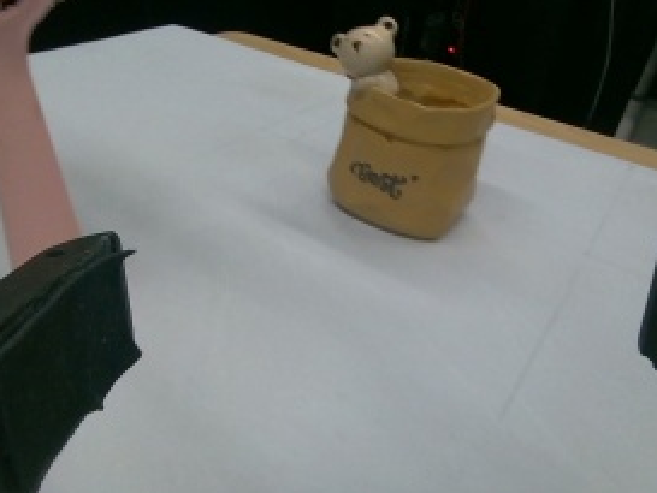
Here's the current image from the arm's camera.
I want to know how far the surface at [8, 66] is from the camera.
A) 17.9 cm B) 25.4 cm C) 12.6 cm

A

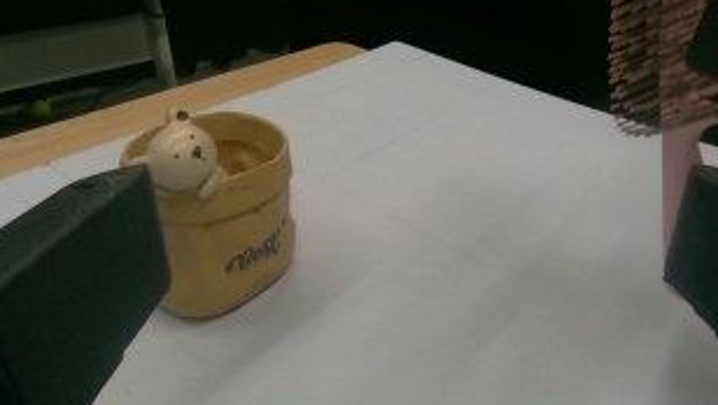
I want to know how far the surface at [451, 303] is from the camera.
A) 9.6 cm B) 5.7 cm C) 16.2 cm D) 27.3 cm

D

